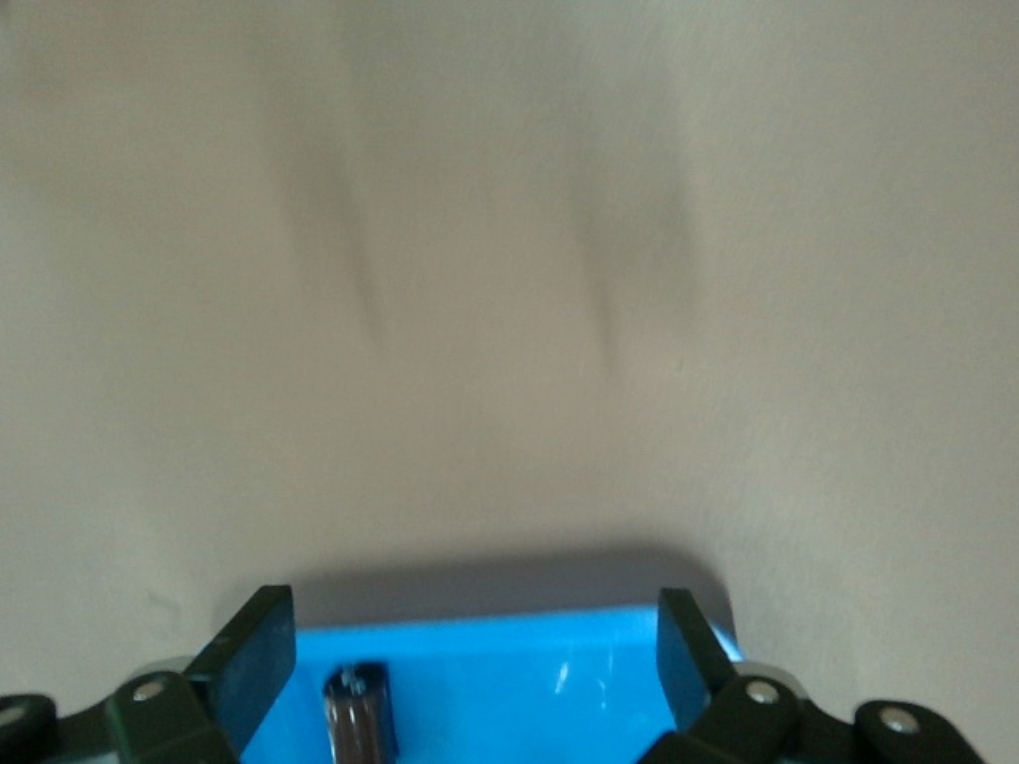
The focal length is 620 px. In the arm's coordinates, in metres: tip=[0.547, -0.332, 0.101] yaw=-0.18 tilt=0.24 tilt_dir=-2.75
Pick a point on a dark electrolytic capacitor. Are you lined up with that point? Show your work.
Dark electrolytic capacitor: pixel (359, 709)
Going straight down, the gripper lands at: (540, 479)
Error right in the image: about -0.084 m
Error up in the image: about -0.112 m
Image right, in the arm's axes = (cos(yaw), sin(yaw)) = (cos(-0.18), sin(-0.18)) = (0.984, -0.179)
Image up, in the arm's axes = (-sin(yaw), cos(yaw)) = (0.179, 0.984)
Move = error right * image right + error up * image up = -0.084 * (0.984, -0.179) + (-0.112) * (0.179, 0.984) = (-0.103, -0.095) m
New position = tip + move = (0.547, -0.332) + (-0.103, -0.095) = (0.444, -0.427) m
Distance to move = sqrt((-0.103)^2 + (-0.095)^2) = 0.140 m
Lined up (within 0.02 m)? 0.140 >= 0.02, so no
